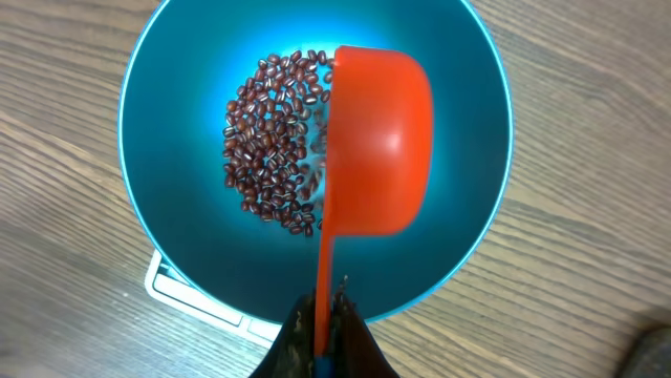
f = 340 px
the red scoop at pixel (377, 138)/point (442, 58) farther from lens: point (442, 58)
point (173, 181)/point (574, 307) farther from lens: point (574, 307)
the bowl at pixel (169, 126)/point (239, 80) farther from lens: point (239, 80)
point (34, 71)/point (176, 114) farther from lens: point (34, 71)
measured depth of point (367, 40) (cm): 19
